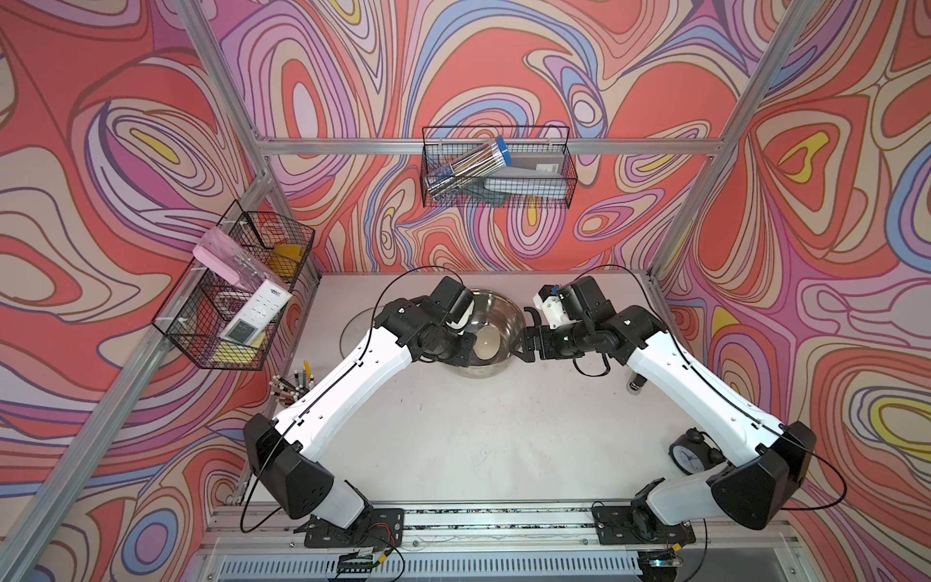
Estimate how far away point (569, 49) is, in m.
0.78
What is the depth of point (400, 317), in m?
0.51
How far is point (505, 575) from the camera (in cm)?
70.8
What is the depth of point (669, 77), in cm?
81.6
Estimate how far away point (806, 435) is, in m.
0.41
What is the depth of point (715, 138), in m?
0.92
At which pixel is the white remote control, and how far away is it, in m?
(264, 304), 0.693 m
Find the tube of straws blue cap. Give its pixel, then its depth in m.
(494, 156), 0.788 m
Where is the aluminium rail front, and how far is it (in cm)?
(548, 543), 74.1 cm
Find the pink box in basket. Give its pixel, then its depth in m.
(221, 251), 0.685 m
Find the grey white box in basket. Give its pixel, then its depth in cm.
(539, 173), 90.0 cm
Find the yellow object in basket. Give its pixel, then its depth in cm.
(284, 258), 79.2 cm
